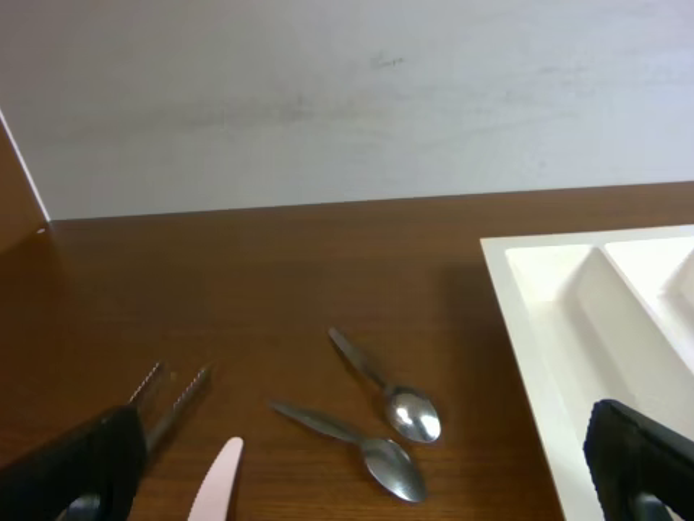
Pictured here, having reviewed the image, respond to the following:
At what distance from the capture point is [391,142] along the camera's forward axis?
582 mm

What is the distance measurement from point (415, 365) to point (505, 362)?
0.213 ft

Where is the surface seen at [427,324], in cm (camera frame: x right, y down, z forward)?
(6.7, 5.3, 38.4)

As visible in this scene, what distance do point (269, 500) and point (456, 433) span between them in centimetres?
11.7

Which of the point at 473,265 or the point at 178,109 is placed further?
the point at 178,109

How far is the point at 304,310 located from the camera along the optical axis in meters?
0.426

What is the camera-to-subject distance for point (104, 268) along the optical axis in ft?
1.792

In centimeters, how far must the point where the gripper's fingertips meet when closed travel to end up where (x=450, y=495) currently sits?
19.2

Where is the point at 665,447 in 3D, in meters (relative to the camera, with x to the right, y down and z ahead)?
(0.049, 0.029, 0.069)

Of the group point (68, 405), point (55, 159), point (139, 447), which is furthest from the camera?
point (55, 159)

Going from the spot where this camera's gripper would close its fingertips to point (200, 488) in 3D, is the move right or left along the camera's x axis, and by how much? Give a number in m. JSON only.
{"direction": "left", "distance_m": 0.090}

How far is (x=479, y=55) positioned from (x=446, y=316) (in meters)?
0.313

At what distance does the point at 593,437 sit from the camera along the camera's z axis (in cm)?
9.2

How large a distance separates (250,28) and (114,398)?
41.3 cm

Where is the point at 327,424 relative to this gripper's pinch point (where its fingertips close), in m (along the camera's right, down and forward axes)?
(-0.016, 0.074, 0.213)

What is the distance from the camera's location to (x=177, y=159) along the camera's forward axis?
62.7 centimetres

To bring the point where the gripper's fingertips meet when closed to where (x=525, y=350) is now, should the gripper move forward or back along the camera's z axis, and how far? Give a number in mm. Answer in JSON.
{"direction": "forward", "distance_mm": 182}

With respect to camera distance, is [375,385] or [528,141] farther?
[528,141]

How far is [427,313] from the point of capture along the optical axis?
15.67 inches

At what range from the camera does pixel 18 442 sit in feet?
1.093

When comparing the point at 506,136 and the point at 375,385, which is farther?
the point at 506,136

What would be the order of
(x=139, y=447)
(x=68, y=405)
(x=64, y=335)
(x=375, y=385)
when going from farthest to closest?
(x=64, y=335) > (x=68, y=405) > (x=375, y=385) > (x=139, y=447)

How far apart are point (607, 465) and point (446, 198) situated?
0.532 metres

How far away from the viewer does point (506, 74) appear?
526 mm

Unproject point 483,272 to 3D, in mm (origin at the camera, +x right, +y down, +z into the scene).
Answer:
(130, 12, 440)

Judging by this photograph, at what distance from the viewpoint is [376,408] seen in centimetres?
31.5

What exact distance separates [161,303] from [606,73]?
21.20 inches
